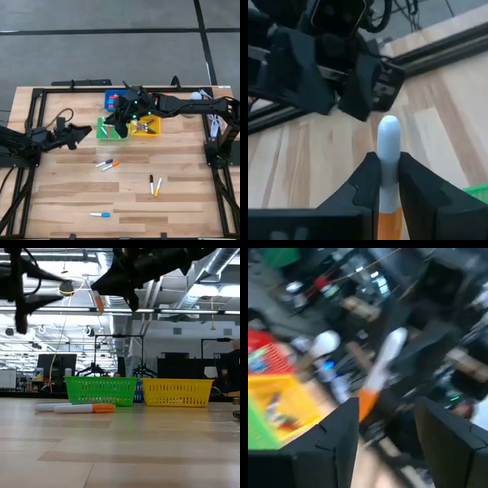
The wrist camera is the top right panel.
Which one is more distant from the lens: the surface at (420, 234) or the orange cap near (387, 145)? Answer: The orange cap near (387, 145)
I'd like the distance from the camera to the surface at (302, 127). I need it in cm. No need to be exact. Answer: About 53 cm
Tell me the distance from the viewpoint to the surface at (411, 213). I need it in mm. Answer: About 81 mm
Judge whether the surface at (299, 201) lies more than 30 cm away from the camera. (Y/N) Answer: Y
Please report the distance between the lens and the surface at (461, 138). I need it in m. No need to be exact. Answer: About 0.37 m
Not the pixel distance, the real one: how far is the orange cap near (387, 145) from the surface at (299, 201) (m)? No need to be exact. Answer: About 0.36 m
